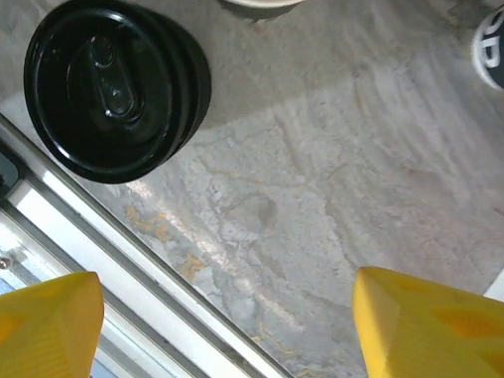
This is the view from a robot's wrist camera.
Q: If this image were spun half a turn, would the gripper appear right of the lid?
1. no
2. yes
A: 1.
Q: Were the lid moved across to the gripper's other side, would it appear left of the gripper in the image?
1. no
2. yes
A: 1.
